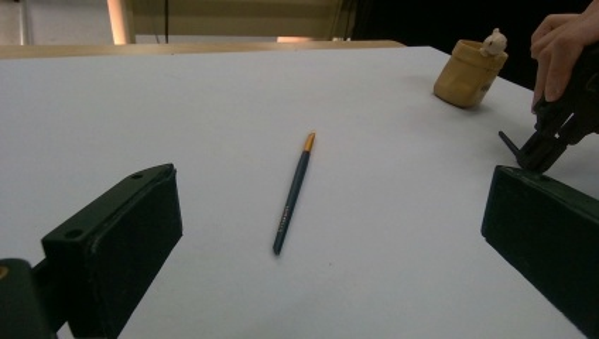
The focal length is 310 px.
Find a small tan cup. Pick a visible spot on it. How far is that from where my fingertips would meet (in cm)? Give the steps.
Where the fingertips would meet: at (327, 186), depth ≈ 11.2 cm
Small tan cup: at (468, 72), depth ≈ 41.5 cm
Forward = object depth − fingertip depth = 41.5 − 11.2 = 30.3 cm
Right of the fingertips ≈ 22.2 cm
Down from the fingertips ≈ -13.8 cm
Straight-line distance = √(forward² + right² + down²) = √(30.3² + 22.2² + (-13.8)²) = 40.0 cm
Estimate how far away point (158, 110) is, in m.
0.28
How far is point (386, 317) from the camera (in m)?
0.16
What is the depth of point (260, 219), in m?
0.20
